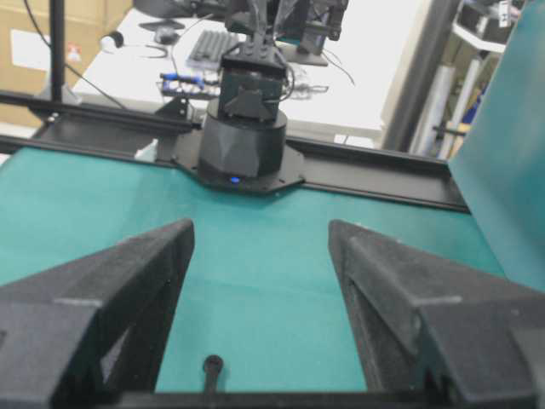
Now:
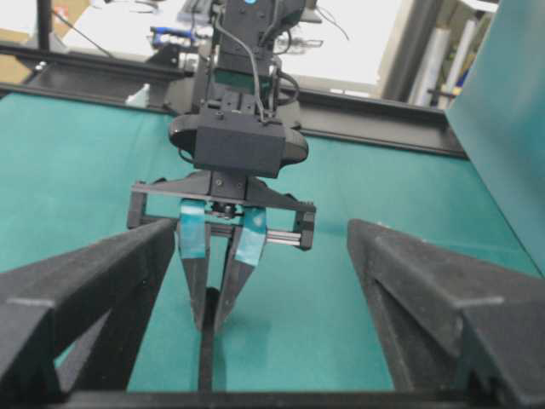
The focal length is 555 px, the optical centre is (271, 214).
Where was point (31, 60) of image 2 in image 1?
[44, 111]
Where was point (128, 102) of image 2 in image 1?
[137, 157]
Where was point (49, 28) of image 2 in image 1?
[62, 81]
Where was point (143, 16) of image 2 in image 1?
[153, 62]
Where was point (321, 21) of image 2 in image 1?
[327, 64]
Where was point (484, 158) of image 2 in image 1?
[484, 212]
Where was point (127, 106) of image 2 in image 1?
[136, 160]
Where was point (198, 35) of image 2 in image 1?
[207, 81]
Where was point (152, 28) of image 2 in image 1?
[161, 75]
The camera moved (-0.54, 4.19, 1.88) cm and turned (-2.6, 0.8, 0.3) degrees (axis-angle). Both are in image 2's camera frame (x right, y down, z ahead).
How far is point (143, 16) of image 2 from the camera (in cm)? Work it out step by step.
Same point in image 1: (153, 62)
Lens distortion: small
Corrected for the turn = (153, 62) rotated by (2.6, -0.8, -0.3) degrees = (142, 35)
Parallax in y = 35 − 16 = 19 px
Pixels from centre = 35 − 214 = -179 px
Depth = (focal length × move down − pixels from centre × move ahead) ÷ parallax = (555 × 4.19 − (-179) × 1.88) ÷ 19 = (2325.45 − (-336.52)) ÷ 19 = 2661.97 ÷ 19 = 140.1 cm
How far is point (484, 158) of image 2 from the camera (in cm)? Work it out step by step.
Same point in image 1: (484, 212)
Lens distortion: small
Corrected for the turn = (484, 212) rotated by (2.6, -0.8, -0.3) degrees = (475, 186)
Parallax in y = 186 − 158 = 28 px
Pixels from centre = 186 − 214 = -28 px
Depth = (focal length × move down − pixels from centre × move ahead) ÷ parallax = (555 × 4.19 − (-28) × 1.88) ÷ 28 = (2325.45 − (-52.64)) ÷ 28 = 2378.09 ÷ 28 = 84.9 cm
